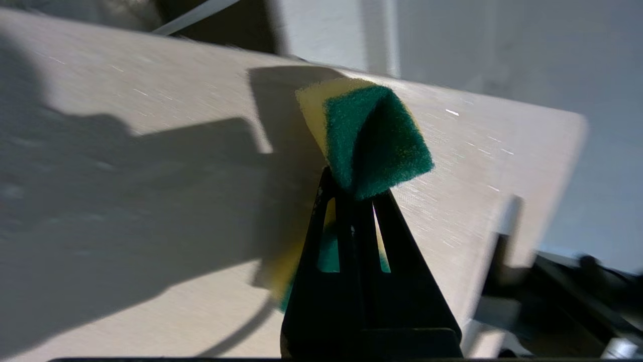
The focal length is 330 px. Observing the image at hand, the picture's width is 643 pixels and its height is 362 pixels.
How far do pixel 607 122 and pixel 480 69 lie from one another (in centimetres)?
15.4

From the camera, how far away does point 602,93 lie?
0.368 metres

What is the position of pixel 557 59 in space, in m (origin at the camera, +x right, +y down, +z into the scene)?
(0.272, -0.145, 0.375)

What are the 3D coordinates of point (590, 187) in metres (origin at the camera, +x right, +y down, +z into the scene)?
(0.346, 0.002, 0.420)

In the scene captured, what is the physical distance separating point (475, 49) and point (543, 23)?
2.88 inches

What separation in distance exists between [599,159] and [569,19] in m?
0.170

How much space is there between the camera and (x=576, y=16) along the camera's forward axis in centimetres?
34.8

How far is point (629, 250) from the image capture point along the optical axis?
1.416ft

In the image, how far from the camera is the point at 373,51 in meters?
0.479

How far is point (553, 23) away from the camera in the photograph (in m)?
0.361

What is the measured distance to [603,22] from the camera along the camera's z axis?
0.340 m

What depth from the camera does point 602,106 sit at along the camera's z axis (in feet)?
1.229

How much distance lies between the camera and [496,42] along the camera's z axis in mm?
400

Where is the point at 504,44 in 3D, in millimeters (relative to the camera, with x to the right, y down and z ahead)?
(222, -171, 397)

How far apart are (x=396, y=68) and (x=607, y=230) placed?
35.9 cm

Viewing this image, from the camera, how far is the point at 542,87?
0.397m
